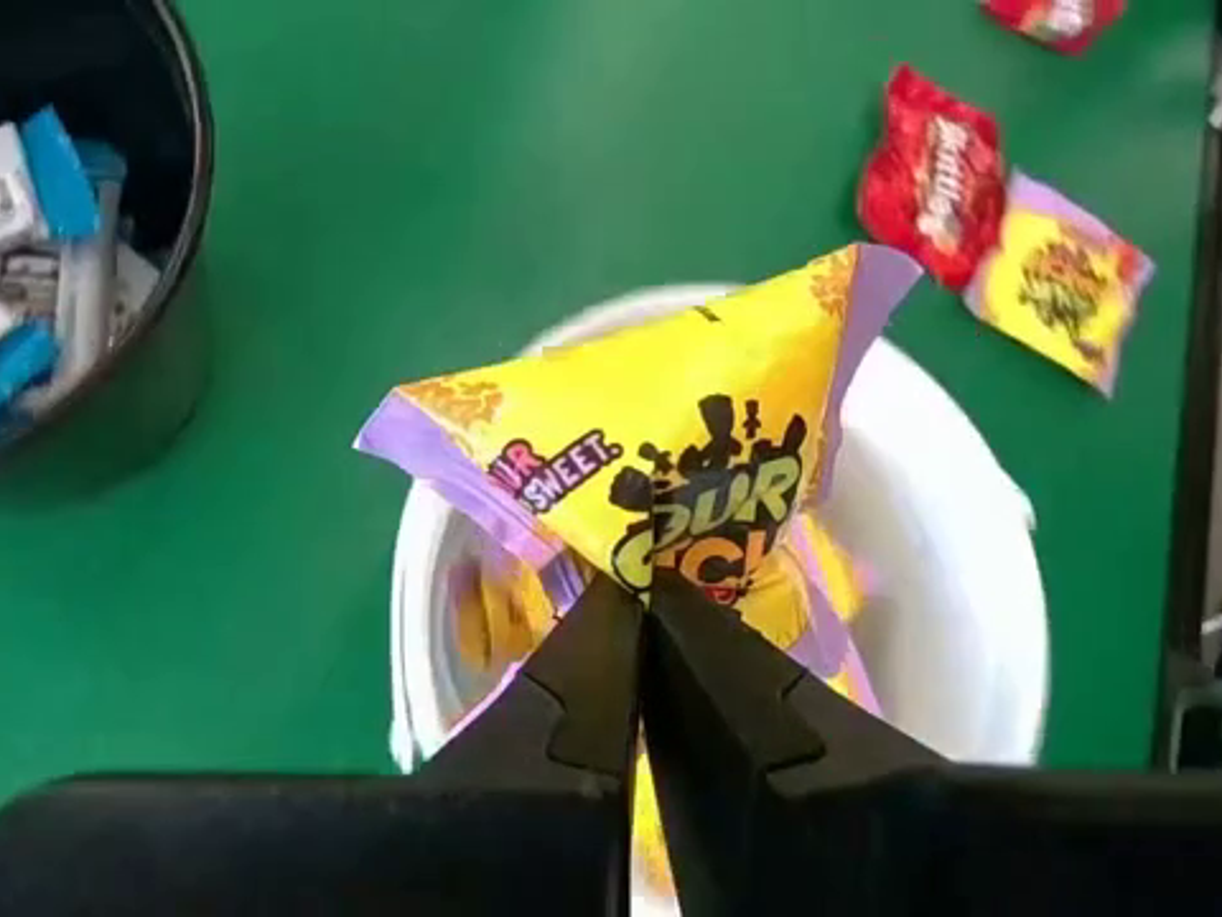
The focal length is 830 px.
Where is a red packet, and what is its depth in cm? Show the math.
Pixel: (933, 177)
Edge pixels: (879, 147), (999, 219)
Size in pixels = sqrt((999 - 879)**2 + (219 - 147)**2) = 140 px
Actual size ~ 6.3 cm
Distance = focal length * actual size / size in pixels = 830 * 6.3 / 140 = 37.4 cm
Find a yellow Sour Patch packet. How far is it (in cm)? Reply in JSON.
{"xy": [1057, 284], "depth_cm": 35.3}
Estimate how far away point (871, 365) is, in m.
0.203
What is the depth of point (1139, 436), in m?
0.361
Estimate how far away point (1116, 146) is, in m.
0.393
